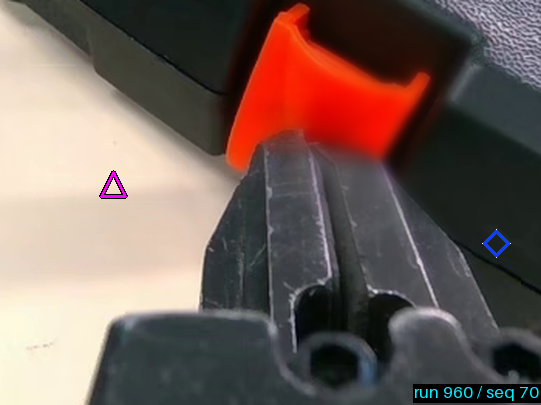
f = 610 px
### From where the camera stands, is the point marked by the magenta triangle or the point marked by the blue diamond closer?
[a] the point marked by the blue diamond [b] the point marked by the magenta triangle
[a] the point marked by the blue diamond

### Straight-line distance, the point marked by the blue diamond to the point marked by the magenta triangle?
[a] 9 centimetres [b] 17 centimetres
[a] 9 centimetres

